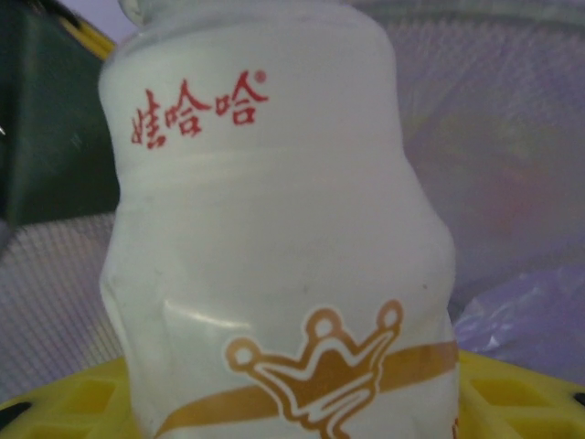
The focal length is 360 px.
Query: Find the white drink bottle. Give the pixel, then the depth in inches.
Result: x=274, y=255, 2.2 in
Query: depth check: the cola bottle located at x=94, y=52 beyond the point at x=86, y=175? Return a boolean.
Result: I can't answer that: there isn't a cola bottle in the photo.
